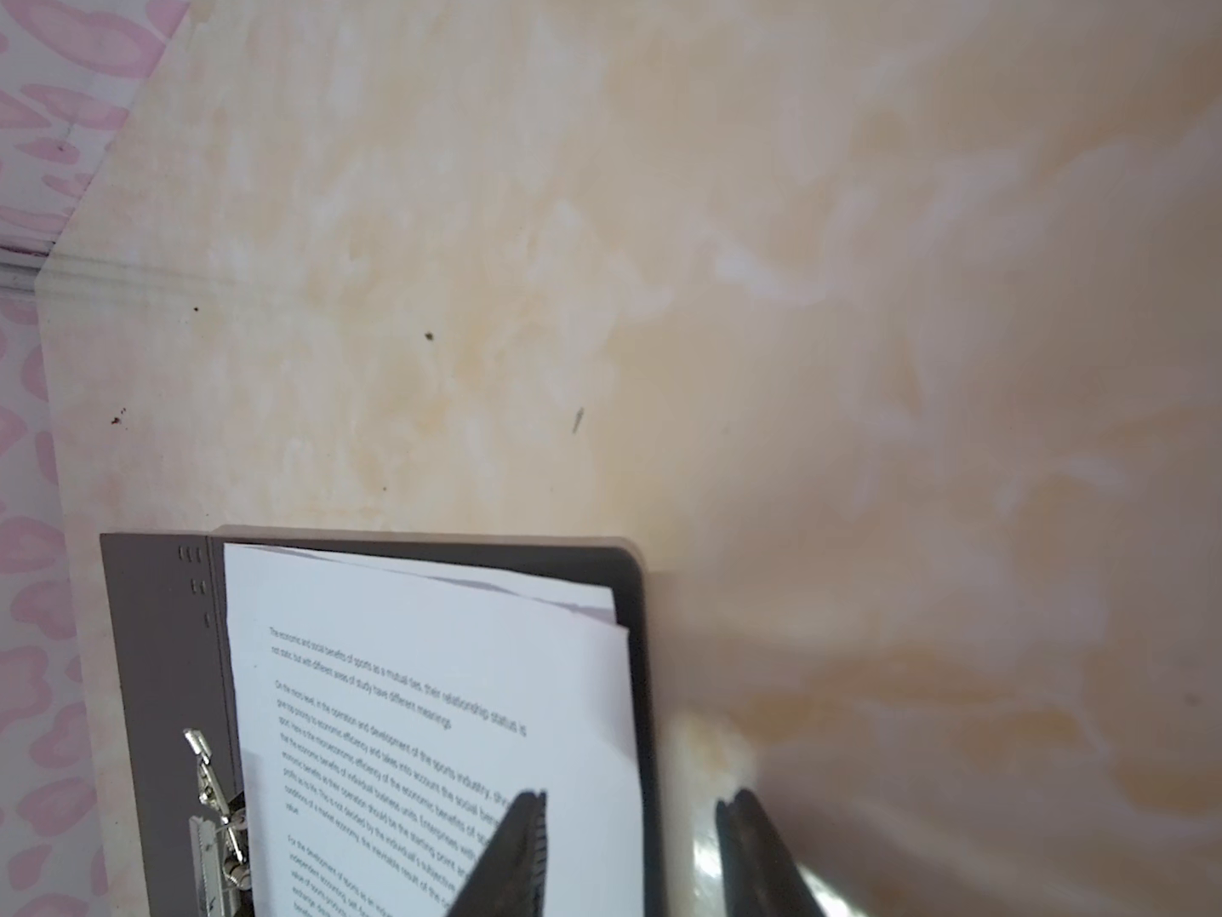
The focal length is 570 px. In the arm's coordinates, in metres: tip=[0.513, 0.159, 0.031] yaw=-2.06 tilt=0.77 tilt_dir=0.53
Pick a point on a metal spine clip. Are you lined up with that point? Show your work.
Metal spine clip: pixel (223, 827)
Spot straight below the gripper: (684, 775)
Gap right in the image ≈ -0.227 m
Gap up in the image ≈ -0.097 m
Image right, in the arm's axes = (cos(yaw), sin(yaw)) = (cos(-2.06), sin(-2.06)) = (-0.470, -0.883)
Image up, in the arm's axes = (-sin(yaw), cos(yaw)) = (0.883, -0.470)
Move = gap right × image right + gap up × image up = -0.227 × (-0.470, -0.883) + (-0.097) × (0.883, -0.470) = (0.021, 0.246) m
New position = tip + move = (0.513, 0.159) + (0.021, 0.246) = (0.534, 0.405) m
Distance to move = √(0.021² + 0.246²) = 0.247 m
Lined up (within 0.02 m)? 0.247 ≥ 0.02, so no
